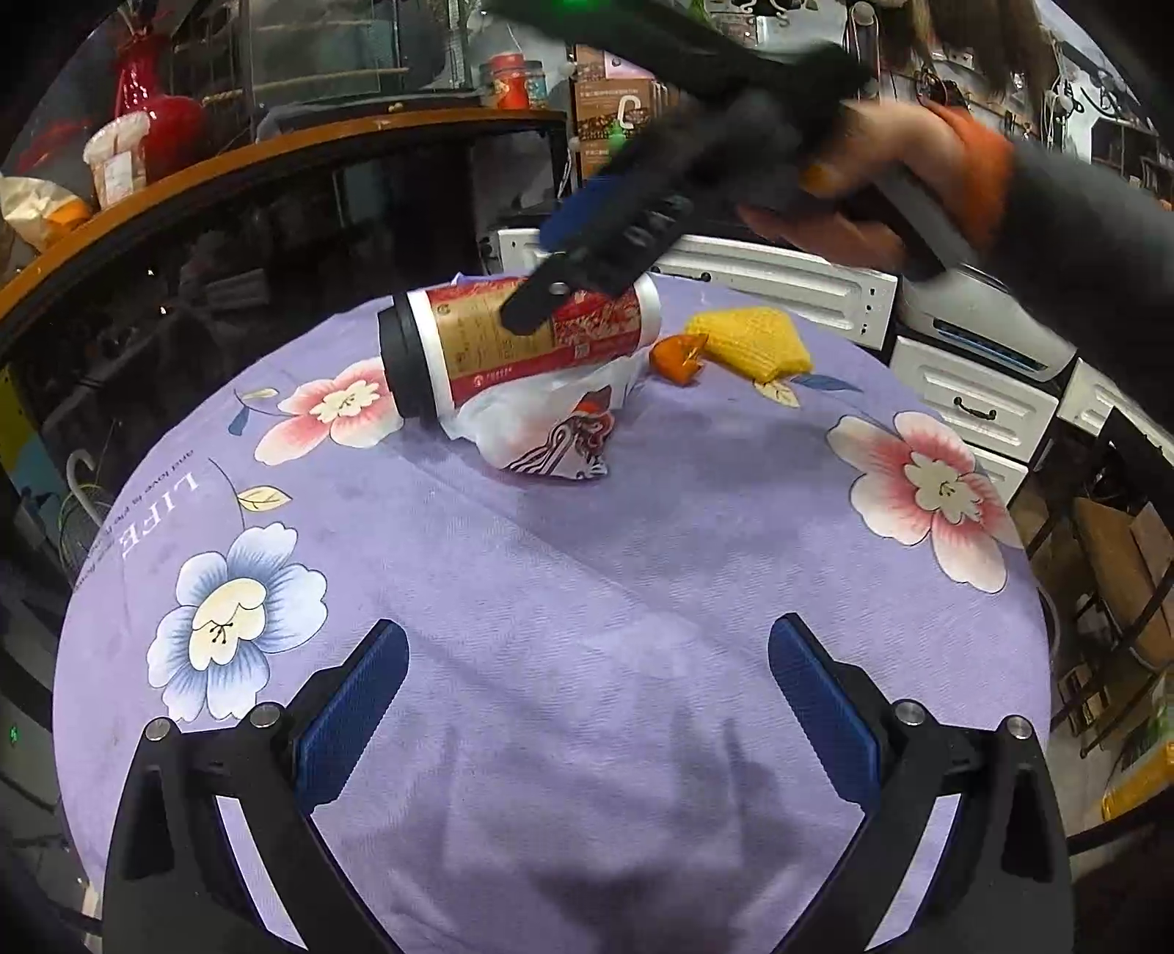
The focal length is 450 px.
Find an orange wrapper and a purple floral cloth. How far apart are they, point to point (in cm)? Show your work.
Orange wrapper: at (679, 356), depth: about 30.8 cm
Purple floral cloth: at (587, 550), depth: about 21.3 cm
Difference across the image: about 14.1 cm
Depth difference = 30.8 - 21.3 = 9.5 cm
Distance = sqrt(difference across the image^2 + depth difference^2) = sqrt(14.1^2 + 9.5^2) = 17.0 cm
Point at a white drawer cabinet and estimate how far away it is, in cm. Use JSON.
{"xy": [968, 396], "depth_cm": 63.3}
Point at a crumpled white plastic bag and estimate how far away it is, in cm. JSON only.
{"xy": [543, 425], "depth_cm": 24.1}
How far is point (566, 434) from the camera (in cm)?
23.7
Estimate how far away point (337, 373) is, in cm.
38.2
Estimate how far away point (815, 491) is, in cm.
23.3
